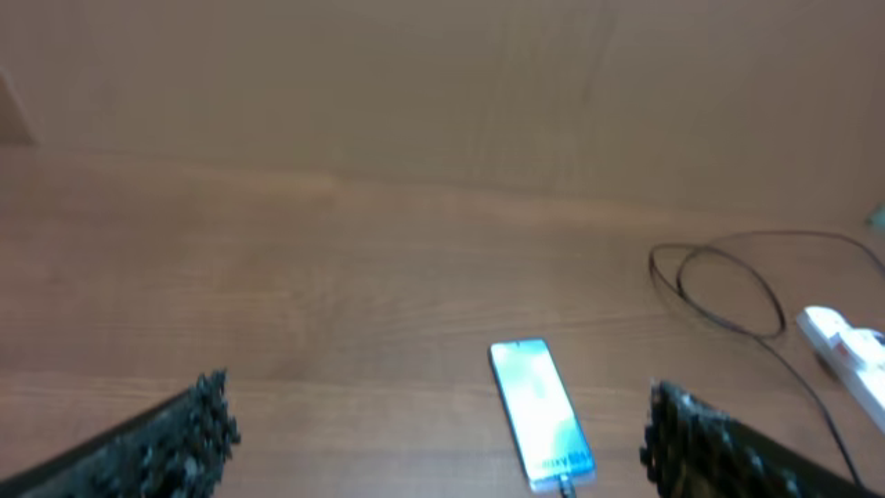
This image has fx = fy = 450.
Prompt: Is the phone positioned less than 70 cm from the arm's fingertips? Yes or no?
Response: Yes

